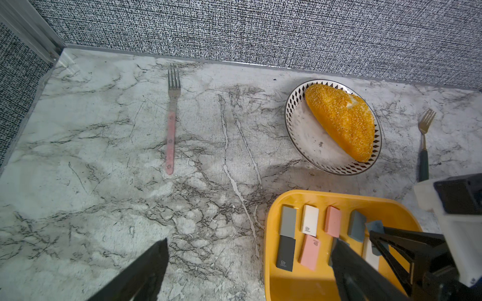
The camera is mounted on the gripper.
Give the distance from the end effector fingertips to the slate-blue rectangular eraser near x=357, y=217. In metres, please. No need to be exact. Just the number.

0.29

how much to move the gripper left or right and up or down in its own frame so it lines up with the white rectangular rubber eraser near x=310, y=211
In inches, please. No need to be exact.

right: 4; down: 5

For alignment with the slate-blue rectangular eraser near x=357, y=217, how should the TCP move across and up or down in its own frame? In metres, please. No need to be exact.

right: 0.20; down: 0.14

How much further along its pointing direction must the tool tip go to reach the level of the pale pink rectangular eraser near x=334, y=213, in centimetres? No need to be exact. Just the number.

16

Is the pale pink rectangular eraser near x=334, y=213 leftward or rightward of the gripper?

right

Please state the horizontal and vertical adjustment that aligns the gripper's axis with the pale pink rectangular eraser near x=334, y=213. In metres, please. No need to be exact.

right: 0.15; down: 0.13

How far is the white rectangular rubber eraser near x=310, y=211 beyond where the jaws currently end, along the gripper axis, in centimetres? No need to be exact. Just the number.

15

